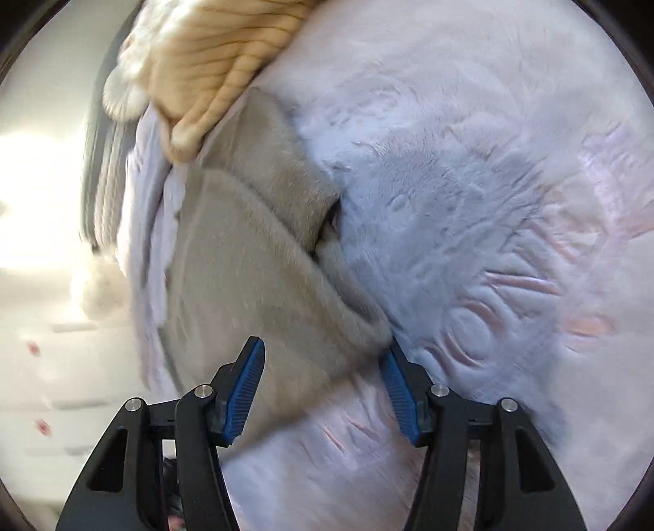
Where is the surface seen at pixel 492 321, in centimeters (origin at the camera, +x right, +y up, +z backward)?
(5.9, -1.5, -7.5)

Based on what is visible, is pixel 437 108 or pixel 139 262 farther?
pixel 139 262

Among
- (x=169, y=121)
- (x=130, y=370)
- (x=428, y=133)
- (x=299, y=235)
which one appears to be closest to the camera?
(x=428, y=133)

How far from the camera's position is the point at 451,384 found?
0.084 metres

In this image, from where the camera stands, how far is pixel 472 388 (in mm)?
78

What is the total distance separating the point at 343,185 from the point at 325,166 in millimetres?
20

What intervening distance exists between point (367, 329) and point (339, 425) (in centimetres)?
6.2

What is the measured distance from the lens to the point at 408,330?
10.0 cm

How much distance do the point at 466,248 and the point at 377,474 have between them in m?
0.121

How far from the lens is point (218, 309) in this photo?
19.8 cm

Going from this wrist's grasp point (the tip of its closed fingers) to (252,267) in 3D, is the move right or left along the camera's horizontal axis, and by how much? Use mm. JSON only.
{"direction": "left", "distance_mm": 48}

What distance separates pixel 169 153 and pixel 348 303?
0.306m

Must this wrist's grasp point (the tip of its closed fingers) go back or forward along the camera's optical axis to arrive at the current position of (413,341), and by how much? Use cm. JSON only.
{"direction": "back", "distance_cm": 3.1}

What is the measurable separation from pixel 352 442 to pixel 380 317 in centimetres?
7.3

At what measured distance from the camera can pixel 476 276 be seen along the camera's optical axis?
8.1cm

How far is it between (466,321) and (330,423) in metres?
0.093

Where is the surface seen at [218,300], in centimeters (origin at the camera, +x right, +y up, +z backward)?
(-8.9, -1.8, -19.7)

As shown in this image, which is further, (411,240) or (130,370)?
(130,370)

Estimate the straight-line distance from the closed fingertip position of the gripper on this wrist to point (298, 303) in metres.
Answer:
0.028

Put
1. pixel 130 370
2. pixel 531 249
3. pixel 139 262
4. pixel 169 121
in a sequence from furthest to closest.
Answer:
pixel 130 370
pixel 139 262
pixel 169 121
pixel 531 249

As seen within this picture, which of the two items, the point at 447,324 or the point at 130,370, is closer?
the point at 447,324

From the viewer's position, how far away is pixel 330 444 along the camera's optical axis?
0.127 meters

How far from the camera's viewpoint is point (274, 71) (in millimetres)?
167

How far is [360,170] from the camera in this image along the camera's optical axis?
0.389 feet

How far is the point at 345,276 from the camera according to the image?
0.383 feet

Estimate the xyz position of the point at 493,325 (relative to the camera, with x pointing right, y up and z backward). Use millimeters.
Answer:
(59, -16, -74)

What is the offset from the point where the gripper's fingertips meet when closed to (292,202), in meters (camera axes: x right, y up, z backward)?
(-0.019, 0.079, -0.005)
